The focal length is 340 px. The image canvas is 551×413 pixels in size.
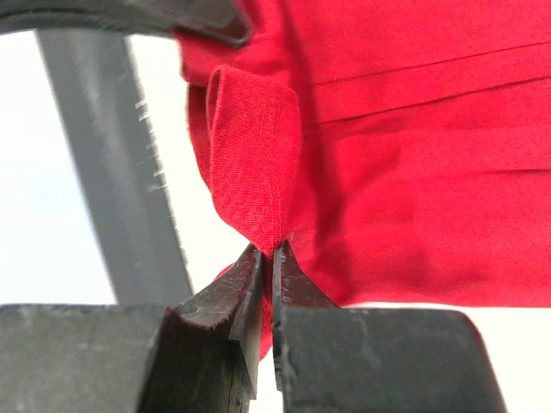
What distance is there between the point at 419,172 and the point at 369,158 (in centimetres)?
3.2

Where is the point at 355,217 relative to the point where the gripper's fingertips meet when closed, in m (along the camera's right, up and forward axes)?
(0.054, 0.010, 0.077)

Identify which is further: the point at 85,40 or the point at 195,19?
the point at 85,40

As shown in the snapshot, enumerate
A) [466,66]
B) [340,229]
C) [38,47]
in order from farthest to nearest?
[38,47] > [340,229] > [466,66]

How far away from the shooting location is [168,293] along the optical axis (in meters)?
0.337

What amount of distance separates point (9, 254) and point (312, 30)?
50.5 centimetres

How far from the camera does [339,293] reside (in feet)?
0.759

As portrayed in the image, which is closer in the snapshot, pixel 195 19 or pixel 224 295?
pixel 224 295

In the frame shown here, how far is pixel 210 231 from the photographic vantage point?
29.7cm

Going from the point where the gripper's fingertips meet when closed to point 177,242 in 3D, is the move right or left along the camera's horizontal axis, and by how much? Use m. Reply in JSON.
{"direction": "left", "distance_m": 0.093}

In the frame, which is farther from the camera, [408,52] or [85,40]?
[85,40]

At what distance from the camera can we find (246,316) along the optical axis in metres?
0.069

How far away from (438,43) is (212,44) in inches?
5.03

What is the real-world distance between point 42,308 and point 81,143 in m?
0.367

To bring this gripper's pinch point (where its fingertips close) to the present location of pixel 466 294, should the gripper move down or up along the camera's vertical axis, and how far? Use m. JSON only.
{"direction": "down", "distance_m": 0.036}

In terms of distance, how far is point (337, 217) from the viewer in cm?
22.9

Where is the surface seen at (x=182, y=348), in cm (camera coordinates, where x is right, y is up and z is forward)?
(-1.2, -1.7, 4.0)

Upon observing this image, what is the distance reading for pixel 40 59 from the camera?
34.9cm

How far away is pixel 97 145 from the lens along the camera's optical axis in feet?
1.099

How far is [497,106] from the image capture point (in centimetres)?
18.6

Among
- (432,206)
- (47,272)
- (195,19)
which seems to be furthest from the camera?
(47,272)

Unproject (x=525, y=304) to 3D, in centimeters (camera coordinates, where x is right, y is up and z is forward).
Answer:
(14.1, -5.8, 19.4)

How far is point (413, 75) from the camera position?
7.87 inches

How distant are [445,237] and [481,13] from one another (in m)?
0.125

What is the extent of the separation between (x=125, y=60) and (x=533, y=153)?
31.7 cm

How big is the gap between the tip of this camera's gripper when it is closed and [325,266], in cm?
9.5

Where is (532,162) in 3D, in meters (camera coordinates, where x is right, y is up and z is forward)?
(0.134, 0.023, 0.180)
